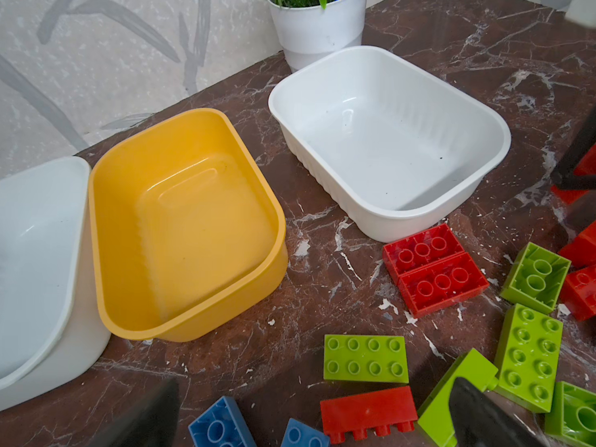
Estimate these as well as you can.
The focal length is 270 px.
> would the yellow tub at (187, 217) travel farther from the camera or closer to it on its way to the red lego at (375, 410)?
closer
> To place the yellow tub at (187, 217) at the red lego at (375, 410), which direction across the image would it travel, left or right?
right
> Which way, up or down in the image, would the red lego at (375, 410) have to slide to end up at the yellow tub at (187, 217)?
up
